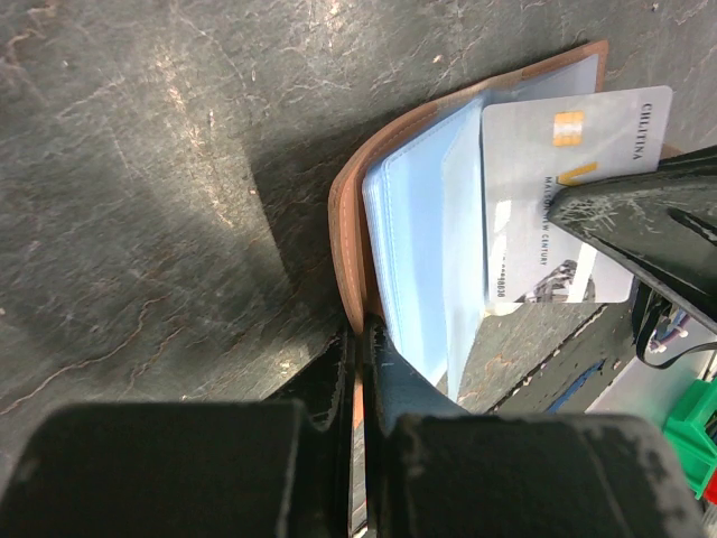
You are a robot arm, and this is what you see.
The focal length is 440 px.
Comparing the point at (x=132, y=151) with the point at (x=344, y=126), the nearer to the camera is the point at (x=132, y=151).
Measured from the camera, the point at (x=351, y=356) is 4 inches away.
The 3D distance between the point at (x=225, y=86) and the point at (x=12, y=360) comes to 3 inches.
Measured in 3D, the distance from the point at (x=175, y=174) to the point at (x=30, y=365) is 2 inches.
